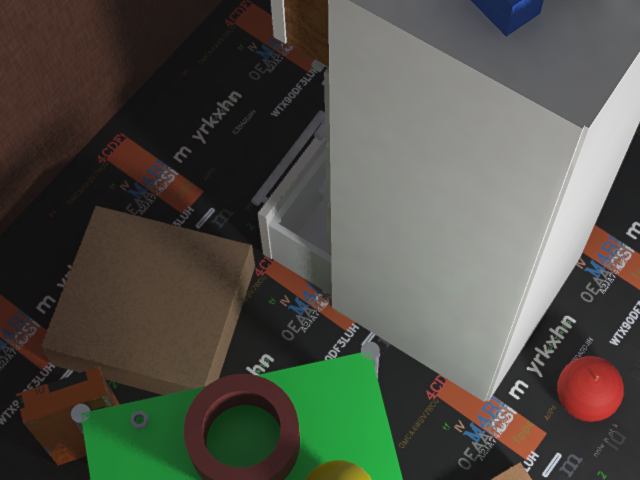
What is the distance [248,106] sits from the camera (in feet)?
5.57

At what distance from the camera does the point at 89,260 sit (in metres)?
1.54

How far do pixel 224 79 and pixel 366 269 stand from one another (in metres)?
0.44

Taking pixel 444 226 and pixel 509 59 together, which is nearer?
pixel 509 59

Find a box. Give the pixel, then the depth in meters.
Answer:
[149, 303], 1.514 meters

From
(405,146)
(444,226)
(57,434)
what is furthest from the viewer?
(57,434)

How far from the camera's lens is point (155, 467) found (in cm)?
126.3

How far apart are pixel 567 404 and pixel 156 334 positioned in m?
0.49

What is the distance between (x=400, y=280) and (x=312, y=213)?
283 mm

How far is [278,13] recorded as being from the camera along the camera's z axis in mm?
1065

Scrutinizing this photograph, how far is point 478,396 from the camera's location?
1.53m

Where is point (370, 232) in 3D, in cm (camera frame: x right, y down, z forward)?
(5.2, -0.8, 130.9)

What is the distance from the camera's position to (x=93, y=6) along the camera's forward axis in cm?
149.3

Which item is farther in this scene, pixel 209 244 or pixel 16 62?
pixel 209 244

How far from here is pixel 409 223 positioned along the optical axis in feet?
4.04

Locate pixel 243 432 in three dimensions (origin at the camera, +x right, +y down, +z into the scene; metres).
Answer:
(-0.076, 0.192, 1.276)

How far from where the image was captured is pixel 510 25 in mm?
936

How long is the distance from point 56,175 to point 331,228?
1.532ft
